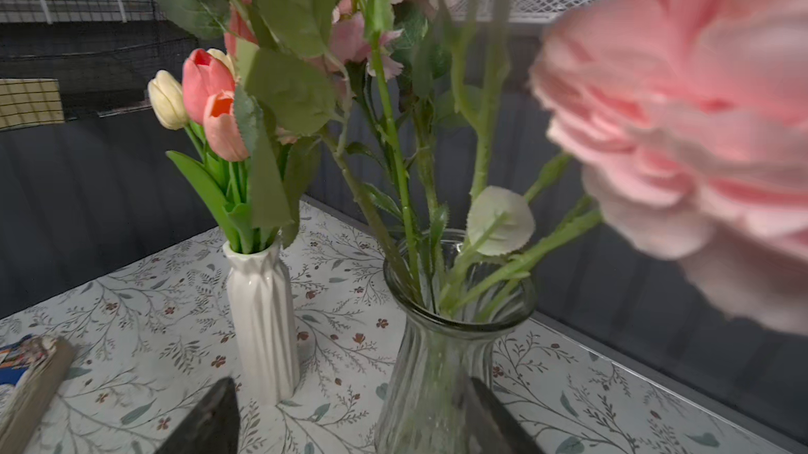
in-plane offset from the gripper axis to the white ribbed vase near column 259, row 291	Left 8.6 centimeters, then down 12.0 centimeters
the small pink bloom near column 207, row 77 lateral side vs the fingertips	Left
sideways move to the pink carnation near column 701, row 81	Right 5.0 centimeters
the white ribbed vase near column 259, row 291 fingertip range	23.5 centimeters
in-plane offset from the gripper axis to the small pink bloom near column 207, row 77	Left 9.1 centimeters, then up 5.5 centimeters
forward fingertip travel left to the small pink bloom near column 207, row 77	15.8 centimeters
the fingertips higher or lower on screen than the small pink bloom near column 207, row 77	Lower
